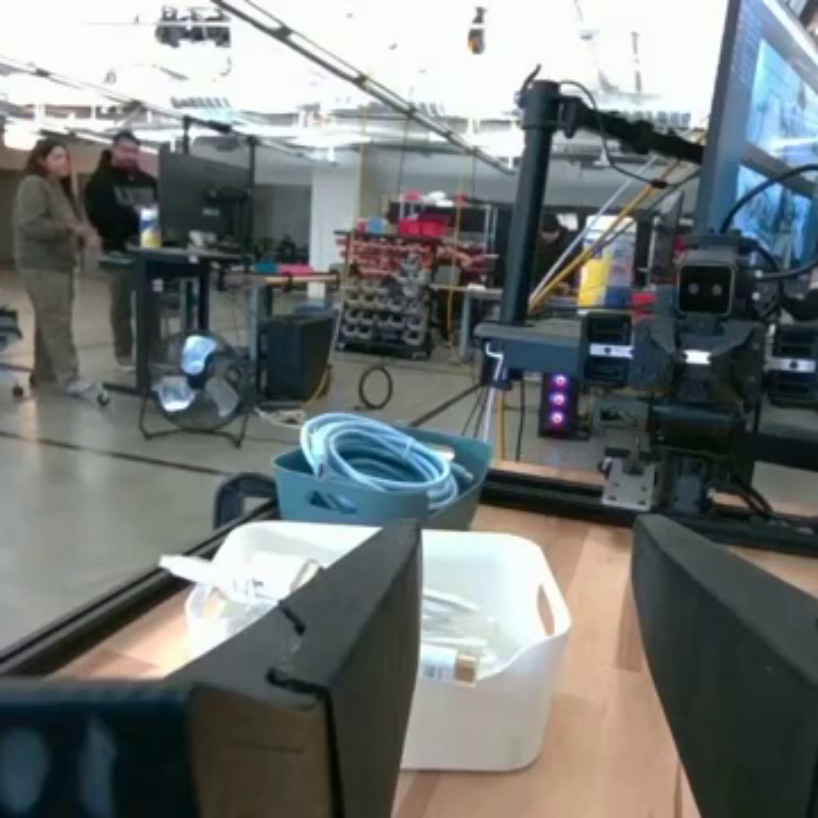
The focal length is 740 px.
In the tool frame, where vertically is the white bin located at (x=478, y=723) compared with the gripper's line of pointing (mm)? Count up as positive. -216
